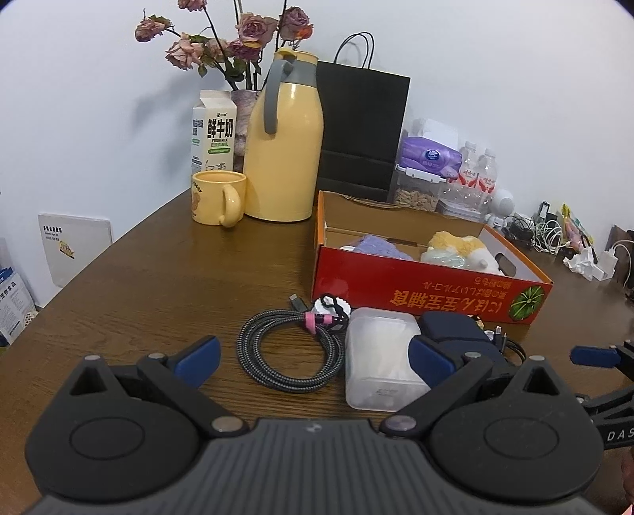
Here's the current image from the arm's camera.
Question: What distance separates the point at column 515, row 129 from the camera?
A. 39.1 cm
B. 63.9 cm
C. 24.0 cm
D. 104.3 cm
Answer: B. 63.9 cm

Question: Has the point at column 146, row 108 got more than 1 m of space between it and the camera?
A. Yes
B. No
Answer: B. No

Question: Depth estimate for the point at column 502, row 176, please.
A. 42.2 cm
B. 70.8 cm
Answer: B. 70.8 cm

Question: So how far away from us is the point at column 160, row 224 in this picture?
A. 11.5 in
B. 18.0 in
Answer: B. 18.0 in

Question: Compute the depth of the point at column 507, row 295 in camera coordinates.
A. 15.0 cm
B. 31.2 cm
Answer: B. 31.2 cm

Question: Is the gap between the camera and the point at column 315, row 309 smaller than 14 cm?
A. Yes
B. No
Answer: B. No

